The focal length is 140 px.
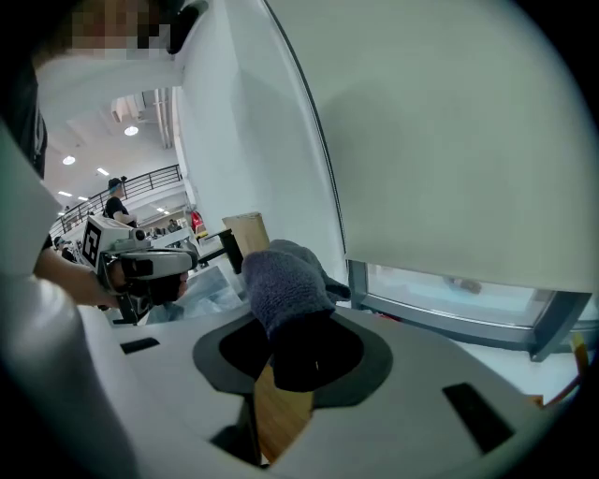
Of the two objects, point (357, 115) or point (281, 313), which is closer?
point (281, 313)

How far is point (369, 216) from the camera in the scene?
0.391 m

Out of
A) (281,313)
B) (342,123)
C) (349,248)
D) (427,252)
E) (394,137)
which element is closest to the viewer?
(281,313)

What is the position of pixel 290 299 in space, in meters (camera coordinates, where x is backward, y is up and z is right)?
(-0.078, -0.038, -0.005)

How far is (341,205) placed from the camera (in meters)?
0.452

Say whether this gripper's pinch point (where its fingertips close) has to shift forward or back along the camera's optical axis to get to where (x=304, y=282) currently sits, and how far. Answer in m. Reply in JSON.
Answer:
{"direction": "back", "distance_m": 0.020}

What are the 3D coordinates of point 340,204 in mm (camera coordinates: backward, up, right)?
(-453, 103, 140)

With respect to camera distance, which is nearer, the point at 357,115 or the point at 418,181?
the point at 418,181

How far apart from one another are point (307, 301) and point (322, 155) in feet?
1.531

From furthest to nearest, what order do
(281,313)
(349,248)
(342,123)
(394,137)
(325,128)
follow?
(349,248), (325,128), (342,123), (394,137), (281,313)

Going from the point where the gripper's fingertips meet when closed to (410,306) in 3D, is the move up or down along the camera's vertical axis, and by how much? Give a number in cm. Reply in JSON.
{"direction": "down", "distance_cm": 28.3}

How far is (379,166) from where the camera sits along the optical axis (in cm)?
31.5

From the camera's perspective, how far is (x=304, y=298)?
80 mm

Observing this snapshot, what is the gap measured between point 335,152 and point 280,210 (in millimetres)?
252

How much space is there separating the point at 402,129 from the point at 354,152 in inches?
5.58

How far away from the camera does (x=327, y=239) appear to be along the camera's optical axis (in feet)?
1.570

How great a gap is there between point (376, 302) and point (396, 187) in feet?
1.889

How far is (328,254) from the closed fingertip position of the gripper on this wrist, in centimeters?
39.7

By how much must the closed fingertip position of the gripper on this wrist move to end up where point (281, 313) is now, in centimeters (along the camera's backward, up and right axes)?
(3.3, 0.8, -0.3)

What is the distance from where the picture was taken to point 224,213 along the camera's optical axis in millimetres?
798

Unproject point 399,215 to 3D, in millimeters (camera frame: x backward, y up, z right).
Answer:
(-323, 52, 266)

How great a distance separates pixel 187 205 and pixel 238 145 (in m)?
5.678

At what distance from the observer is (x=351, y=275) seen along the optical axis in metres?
0.566

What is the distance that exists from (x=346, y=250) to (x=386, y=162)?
0.317 m

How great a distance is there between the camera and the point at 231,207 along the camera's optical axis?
625 millimetres

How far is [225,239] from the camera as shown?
1.561 ft

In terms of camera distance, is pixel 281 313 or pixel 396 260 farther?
pixel 396 260
